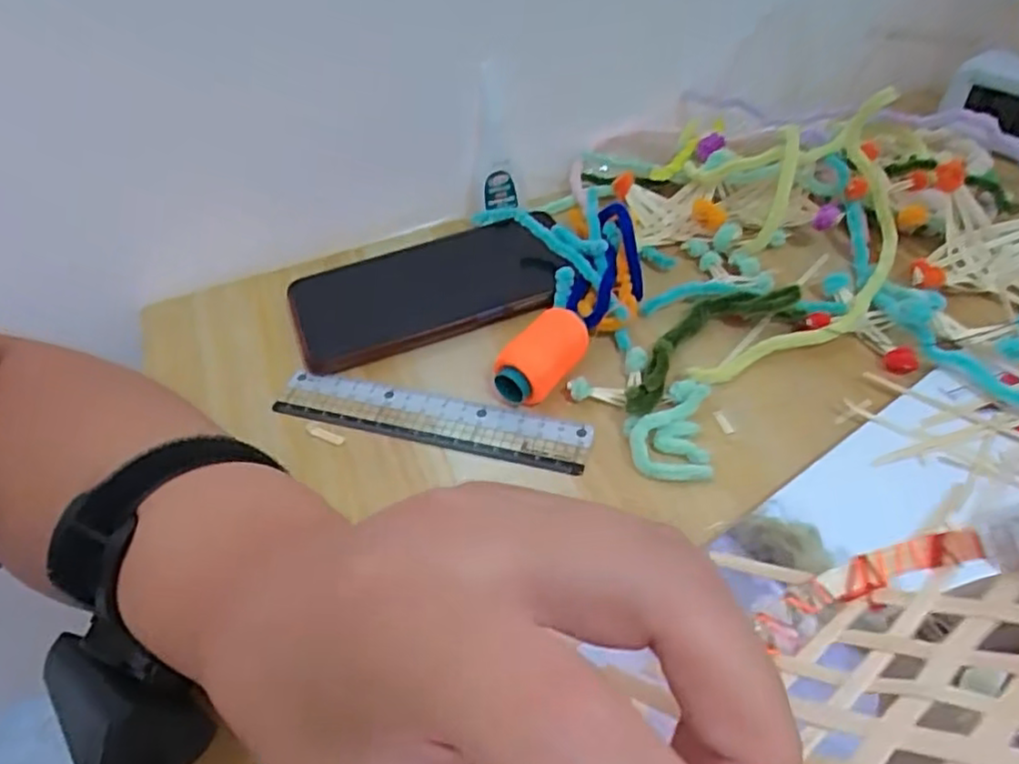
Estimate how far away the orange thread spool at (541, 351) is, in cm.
33.6
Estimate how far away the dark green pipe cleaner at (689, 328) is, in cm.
34.0
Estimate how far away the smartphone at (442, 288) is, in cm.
39.2
